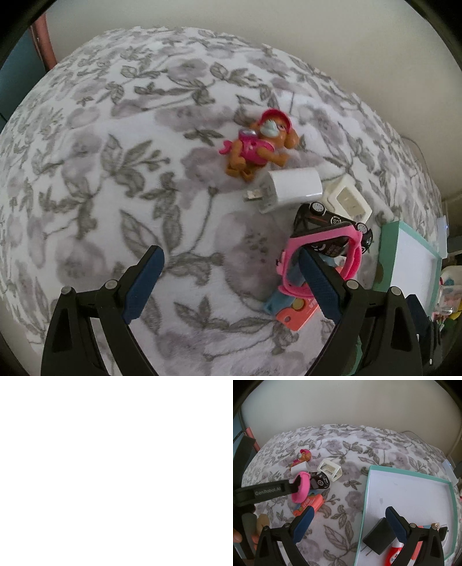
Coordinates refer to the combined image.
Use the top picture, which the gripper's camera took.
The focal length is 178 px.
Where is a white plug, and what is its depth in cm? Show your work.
Location: (289, 189)
Edge pixels: (278, 170), (286, 205)
Span in the image = √((286 - 278)² + (205 - 170)²) = 36 px
True span ≈ 2.5 cm
Distance from the camera = focal length × true span / span in the image = 178 × 2.5 / 36 = 12.4 cm
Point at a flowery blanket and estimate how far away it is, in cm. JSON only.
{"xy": [115, 173], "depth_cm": 14.3}
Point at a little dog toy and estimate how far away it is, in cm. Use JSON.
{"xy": [259, 145], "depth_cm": 14.6}
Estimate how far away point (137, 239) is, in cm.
13.0
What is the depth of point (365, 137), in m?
0.21
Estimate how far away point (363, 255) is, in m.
0.15
